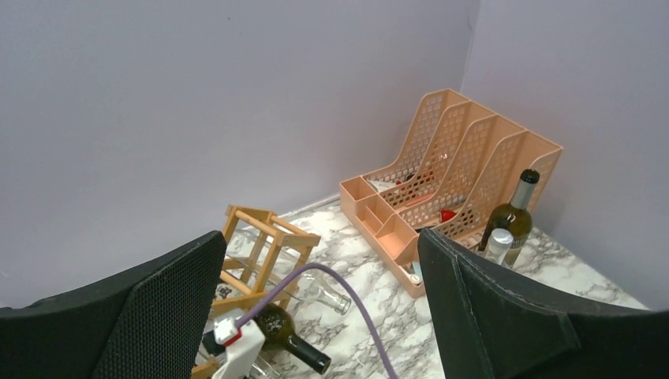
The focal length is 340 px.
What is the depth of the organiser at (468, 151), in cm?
75.0
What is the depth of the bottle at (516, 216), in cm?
58.2
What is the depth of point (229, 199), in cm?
81.2
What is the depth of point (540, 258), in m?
0.79
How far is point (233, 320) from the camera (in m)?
0.32
